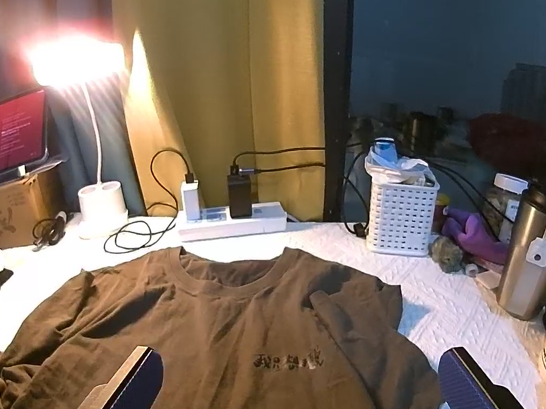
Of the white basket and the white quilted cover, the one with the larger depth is the white basket.
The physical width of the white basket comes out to 3.8 inches.
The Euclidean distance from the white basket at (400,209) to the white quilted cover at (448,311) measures 6.4 inches.
